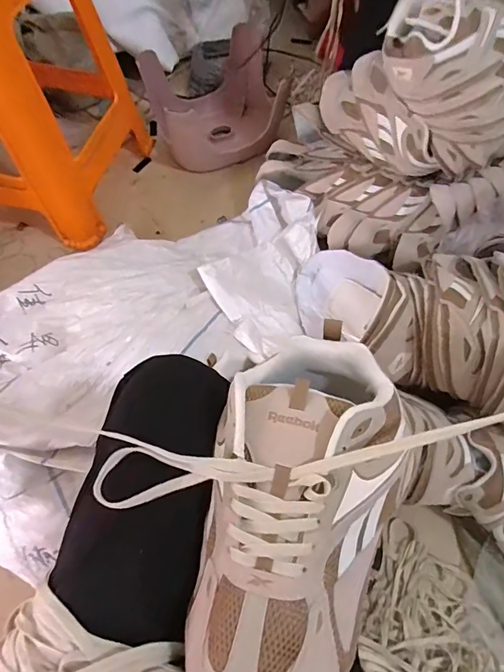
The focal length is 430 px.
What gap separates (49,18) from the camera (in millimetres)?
995

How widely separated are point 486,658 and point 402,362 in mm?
417

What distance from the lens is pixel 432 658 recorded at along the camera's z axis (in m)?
0.577

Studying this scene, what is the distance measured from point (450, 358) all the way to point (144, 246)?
0.567 metres

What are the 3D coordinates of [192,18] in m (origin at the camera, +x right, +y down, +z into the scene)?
(-0.158, -0.852, 1.146)

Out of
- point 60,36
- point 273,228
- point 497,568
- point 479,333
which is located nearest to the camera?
point 479,333

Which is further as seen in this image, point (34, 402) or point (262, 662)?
point (34, 402)

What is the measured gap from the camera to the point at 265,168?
2.845 feet

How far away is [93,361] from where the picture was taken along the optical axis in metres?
0.680

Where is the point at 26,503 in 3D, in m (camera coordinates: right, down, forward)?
(-0.308, 0.229, 0.585)

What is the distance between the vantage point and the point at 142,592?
31.2 centimetres

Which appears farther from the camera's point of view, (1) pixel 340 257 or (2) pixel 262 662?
(1) pixel 340 257

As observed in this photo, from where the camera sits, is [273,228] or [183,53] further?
[183,53]

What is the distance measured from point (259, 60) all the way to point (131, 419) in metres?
0.971

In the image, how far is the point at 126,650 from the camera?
11.46 inches

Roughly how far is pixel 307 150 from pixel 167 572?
77.9 centimetres

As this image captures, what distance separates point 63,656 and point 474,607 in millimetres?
582

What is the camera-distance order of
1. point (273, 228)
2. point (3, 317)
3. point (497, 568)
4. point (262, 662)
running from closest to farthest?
point (262, 662), point (497, 568), point (3, 317), point (273, 228)

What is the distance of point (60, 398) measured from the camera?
64.6 cm

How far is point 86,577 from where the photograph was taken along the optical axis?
0.300 meters

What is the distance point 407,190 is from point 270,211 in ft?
0.879

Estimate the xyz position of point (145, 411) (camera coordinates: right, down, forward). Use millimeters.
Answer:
(-97, 68, 389)

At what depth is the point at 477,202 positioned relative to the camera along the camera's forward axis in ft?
2.374
